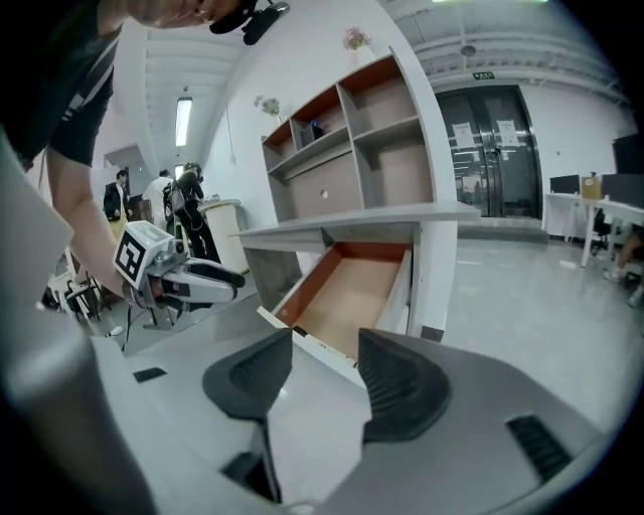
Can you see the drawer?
Yes
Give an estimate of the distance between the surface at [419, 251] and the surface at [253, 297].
The distance separating the surface at [419, 251] and the surface at [253, 297] is roughly 77.3 cm.
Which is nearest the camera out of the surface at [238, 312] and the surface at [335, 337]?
Between the surface at [238, 312] and the surface at [335, 337], the one closer to the camera is the surface at [335, 337].
